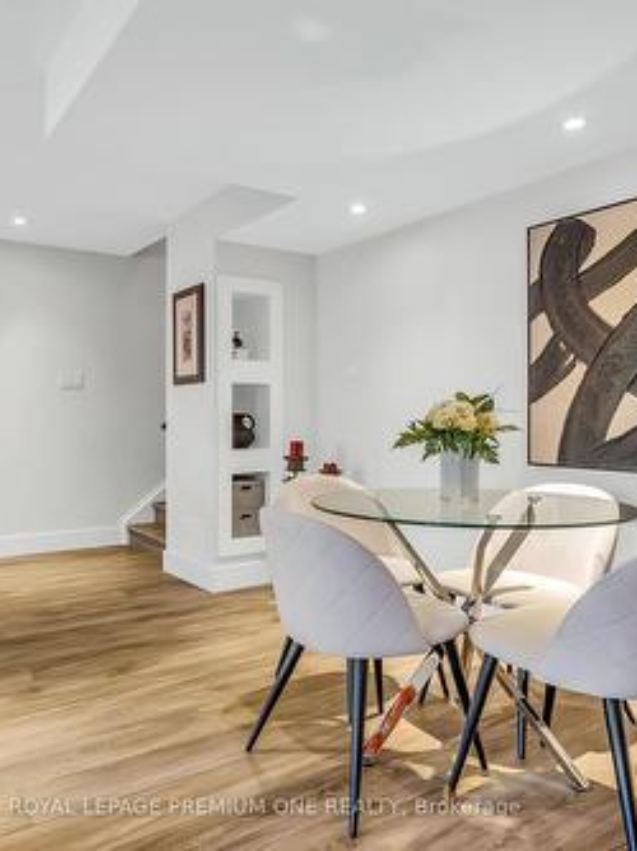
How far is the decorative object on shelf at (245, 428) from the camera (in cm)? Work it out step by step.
Edges: (244, 411), (244, 449)
Real size ≈ 25.0 cm
Size in the image = 449 - 411 = 38 px
Focal length ≈ 650 px
Depth = focal length * real size / size in the image = 650 * 25.0 / 38 = 427.6 cm
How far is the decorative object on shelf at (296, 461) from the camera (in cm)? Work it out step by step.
Edges: (294, 437), (297, 477)
Real size ≈ 25.6 cm
Size in the image = sqrt((297 - 294)^2 + (477 - 437)^2) = 40 px
Depth = focal length * real size / size in the image = 650 * 25.6 / 40 = 416.0 cm
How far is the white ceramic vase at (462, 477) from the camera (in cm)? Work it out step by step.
Edges: (459, 452), (459, 502)
Real size ≈ 18.0 cm
Size in the image = 502 - 452 = 50 px
Depth = focal length * real size / size in the image = 650 * 18.0 / 50 = 234.0 cm
